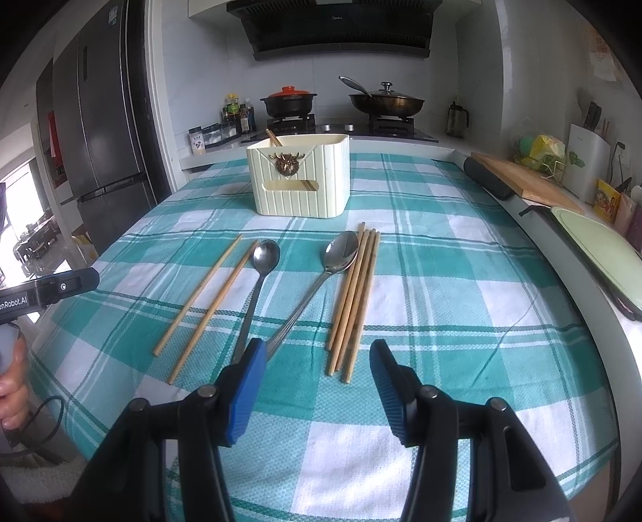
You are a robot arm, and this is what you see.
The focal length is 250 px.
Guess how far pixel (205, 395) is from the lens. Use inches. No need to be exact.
3 in.

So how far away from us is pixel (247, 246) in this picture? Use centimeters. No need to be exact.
35 cm.

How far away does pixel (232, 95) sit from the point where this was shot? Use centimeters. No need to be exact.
101 cm.

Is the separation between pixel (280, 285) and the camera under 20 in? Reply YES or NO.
YES.

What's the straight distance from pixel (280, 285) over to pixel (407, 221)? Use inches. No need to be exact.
9 in.

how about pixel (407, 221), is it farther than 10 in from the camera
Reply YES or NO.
YES.

